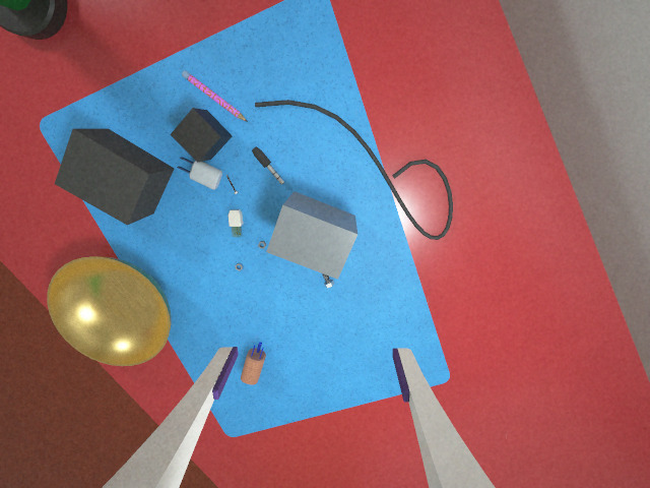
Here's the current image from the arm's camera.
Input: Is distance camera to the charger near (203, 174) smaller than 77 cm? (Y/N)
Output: Y
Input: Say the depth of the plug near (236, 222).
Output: 44 cm
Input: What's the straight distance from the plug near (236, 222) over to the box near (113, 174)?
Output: 15 cm
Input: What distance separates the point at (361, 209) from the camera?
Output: 43 cm
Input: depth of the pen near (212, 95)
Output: 39 cm
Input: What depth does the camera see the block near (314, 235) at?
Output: 36 cm
